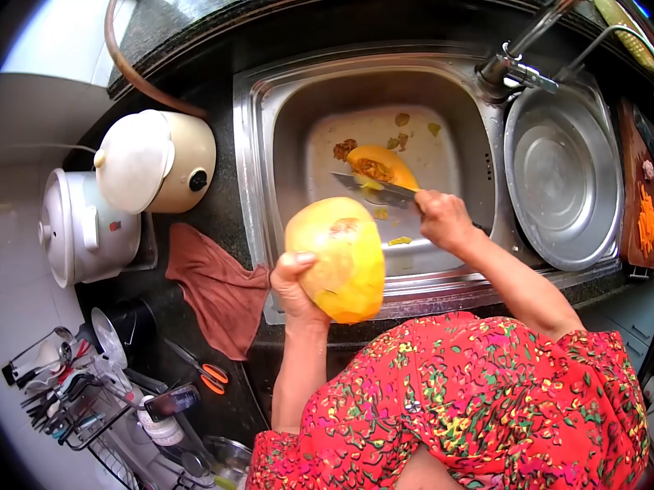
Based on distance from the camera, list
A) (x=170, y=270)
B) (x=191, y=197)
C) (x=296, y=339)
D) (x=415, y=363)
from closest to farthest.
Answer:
(x=415, y=363) → (x=296, y=339) → (x=191, y=197) → (x=170, y=270)

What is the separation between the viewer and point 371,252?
24.3 centimetres

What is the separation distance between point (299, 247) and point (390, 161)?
1.060 ft

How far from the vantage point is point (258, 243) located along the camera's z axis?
40.0 cm

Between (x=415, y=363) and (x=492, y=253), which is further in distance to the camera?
(x=492, y=253)

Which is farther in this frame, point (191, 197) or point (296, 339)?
point (191, 197)

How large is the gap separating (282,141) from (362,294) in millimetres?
312

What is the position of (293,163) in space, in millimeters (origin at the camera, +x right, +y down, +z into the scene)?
(-69, -165, 486)

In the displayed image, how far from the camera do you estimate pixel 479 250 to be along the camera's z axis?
0.944 feet

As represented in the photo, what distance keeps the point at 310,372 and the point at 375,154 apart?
405mm

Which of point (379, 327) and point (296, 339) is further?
point (379, 327)

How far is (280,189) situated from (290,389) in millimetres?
320

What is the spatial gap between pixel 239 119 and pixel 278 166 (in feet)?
0.36

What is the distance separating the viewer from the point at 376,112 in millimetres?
482

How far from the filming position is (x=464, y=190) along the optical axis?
1.508 ft

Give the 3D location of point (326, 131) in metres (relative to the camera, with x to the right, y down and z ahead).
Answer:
(-0.003, -0.247, 0.508)

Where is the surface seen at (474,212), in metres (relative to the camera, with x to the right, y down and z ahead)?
(0.308, -0.070, 0.459)

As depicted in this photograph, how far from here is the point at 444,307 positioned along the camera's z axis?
1.169 feet

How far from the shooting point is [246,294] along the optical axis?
0.41m

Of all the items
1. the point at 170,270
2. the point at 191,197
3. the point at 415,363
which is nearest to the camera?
the point at 415,363

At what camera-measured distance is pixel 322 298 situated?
24.2cm

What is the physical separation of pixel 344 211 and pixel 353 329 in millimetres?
217

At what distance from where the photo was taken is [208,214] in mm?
417
